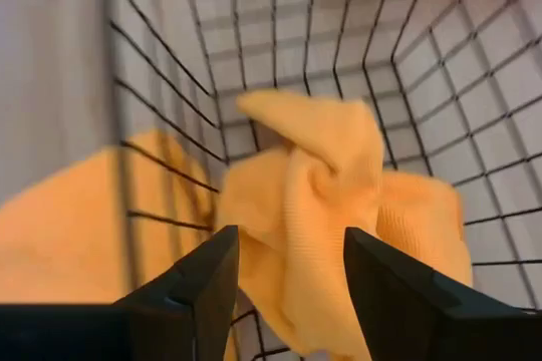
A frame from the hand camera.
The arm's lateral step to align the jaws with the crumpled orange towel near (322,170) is 2 centimeters right.
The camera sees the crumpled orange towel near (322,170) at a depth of 17 centimeters.
